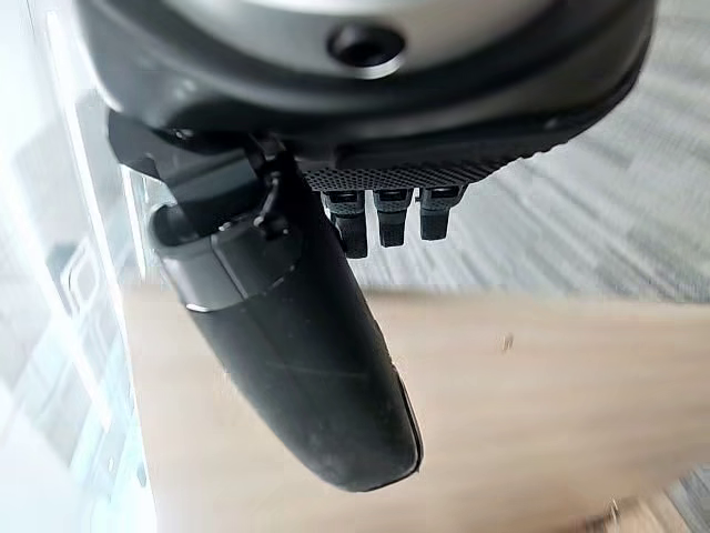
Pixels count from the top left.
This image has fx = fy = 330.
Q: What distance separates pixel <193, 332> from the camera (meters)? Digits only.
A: 0.13
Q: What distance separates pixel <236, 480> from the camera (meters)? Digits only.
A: 0.18
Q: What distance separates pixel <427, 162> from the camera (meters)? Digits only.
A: 0.07
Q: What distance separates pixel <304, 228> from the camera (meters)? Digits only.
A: 0.06
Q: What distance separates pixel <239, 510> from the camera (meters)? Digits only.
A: 0.19
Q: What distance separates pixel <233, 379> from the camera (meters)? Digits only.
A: 0.07
